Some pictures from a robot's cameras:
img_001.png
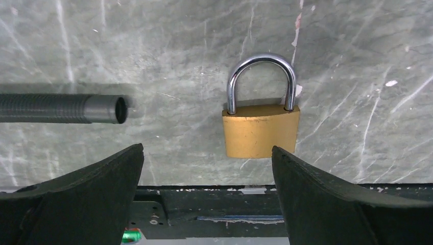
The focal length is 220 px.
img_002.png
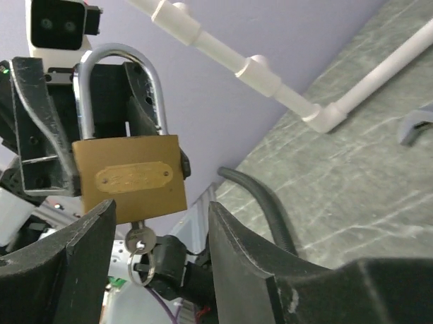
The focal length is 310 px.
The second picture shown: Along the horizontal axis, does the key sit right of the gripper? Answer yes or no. No
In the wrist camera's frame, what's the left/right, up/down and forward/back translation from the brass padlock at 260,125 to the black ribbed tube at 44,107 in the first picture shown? 7.2 inches left, 0.6 inches up, 0.4 inches back
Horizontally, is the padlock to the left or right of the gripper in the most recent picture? Left
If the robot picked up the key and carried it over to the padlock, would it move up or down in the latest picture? Up
